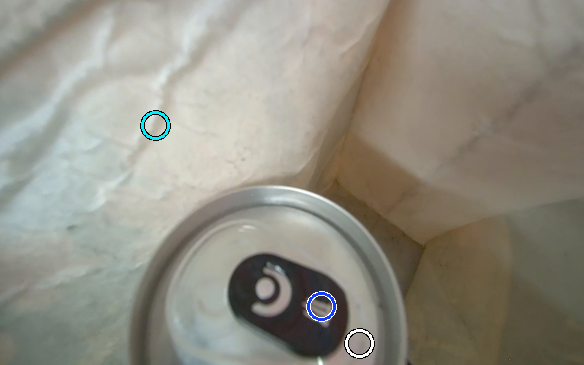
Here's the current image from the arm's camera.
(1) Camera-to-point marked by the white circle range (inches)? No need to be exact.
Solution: 3
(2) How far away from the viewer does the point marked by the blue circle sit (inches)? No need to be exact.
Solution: 3
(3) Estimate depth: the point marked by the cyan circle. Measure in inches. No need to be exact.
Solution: 2
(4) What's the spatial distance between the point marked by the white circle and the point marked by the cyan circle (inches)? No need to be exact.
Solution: 3
